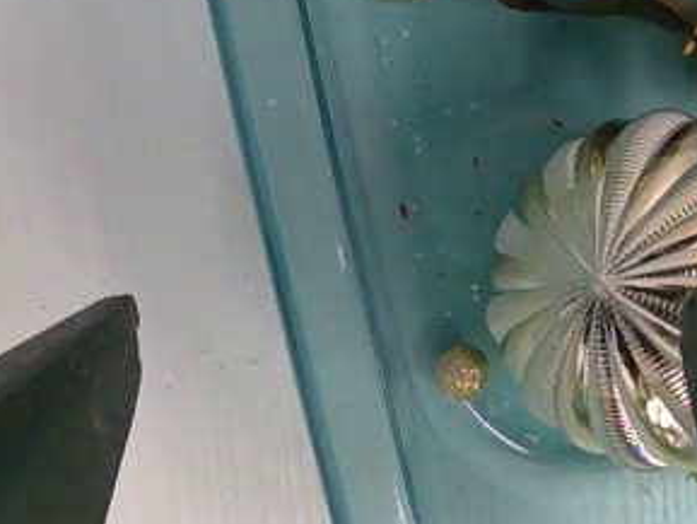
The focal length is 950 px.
Looking at this photo, what's the depth of the spot at [372, 274]?
I'd say 0.233 m.
Estimate how far from the lens the spot at [312, 387] is.
0.237 m, roughly.
Check whether the distance from the camera to the spot at [403, 88] exceeds 0.3 m. True or false?
false
